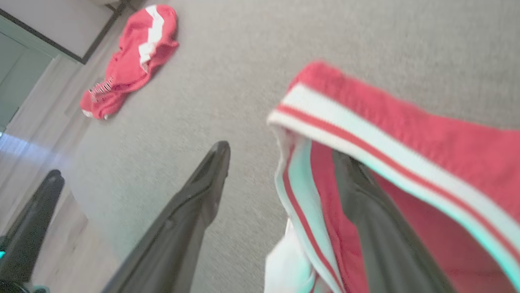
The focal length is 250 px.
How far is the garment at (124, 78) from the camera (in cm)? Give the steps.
True span ≈ 23.1 cm
Edges: (101, 118), (169, 6)
Span in the image = √((169 − 101)² + (118 − 6)²) = 131 px
Depth = focal length × true span / span in the image = 250 × 23.1 / 131 = 44.1 cm
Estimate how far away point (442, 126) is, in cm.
13.7
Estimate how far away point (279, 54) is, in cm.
25.5
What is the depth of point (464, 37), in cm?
16.7
